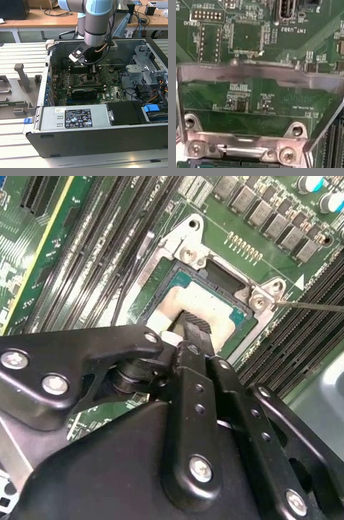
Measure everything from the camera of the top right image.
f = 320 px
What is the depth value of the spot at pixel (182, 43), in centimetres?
15.9
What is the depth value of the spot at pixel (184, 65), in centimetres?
15.4
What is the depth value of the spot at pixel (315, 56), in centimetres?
16.8
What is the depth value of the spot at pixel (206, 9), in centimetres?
16.0
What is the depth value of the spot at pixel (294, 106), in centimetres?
16.8
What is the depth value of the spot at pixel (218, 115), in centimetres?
16.3
